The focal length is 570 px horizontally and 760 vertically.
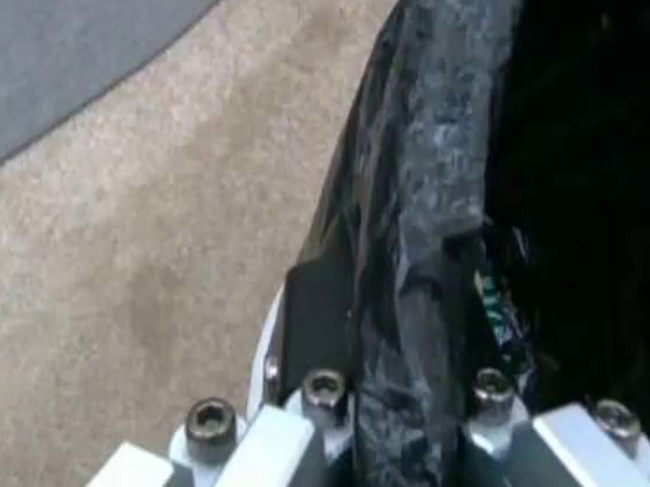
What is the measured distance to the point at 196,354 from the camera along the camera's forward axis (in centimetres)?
42.2

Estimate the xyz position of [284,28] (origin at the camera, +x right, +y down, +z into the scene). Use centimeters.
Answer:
(-4.4, -17.0, 60.5)

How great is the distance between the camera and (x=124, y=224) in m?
0.463

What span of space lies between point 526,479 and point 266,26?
1.825 ft

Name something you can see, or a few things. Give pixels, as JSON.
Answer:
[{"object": "crinkly black bag", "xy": [423, 185]}]

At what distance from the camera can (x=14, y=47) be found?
0.424m

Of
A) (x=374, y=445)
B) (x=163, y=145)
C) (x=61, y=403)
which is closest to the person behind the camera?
(x=374, y=445)

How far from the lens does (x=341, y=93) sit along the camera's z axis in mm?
576

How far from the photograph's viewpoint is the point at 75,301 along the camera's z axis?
1.393ft

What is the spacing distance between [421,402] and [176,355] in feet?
1.160

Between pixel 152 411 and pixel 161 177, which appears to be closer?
pixel 152 411

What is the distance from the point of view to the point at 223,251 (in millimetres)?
467

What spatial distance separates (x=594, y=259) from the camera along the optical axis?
0.821 feet

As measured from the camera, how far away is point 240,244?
472mm

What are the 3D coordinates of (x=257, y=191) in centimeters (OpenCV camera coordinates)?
(-6.0, -3.4, 50.0)

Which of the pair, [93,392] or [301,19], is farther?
[301,19]

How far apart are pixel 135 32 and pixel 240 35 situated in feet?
0.374

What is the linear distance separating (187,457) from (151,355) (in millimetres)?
343
